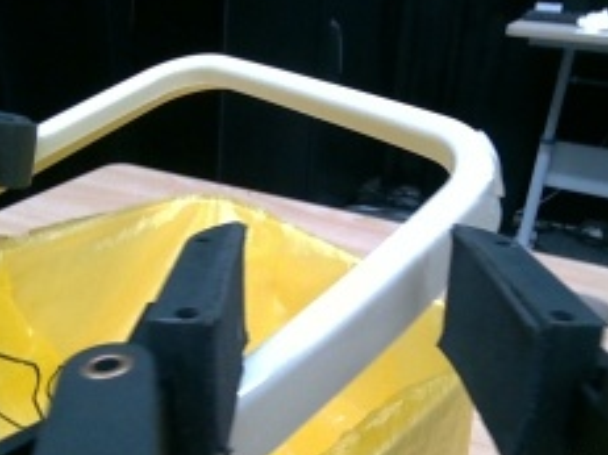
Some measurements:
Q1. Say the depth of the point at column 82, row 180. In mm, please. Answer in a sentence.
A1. The point at column 82, row 180 has a depth from the camera of 660 mm.

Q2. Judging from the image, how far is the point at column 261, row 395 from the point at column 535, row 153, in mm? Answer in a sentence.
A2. The estimated distance from the point at column 535, row 153 to the point at column 261, row 395 is 1961 mm.

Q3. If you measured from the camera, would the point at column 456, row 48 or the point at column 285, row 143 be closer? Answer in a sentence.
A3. Looking at the point at column 456, row 48 and the point at column 285, row 143, the camera sits closer to the point at column 285, row 143.

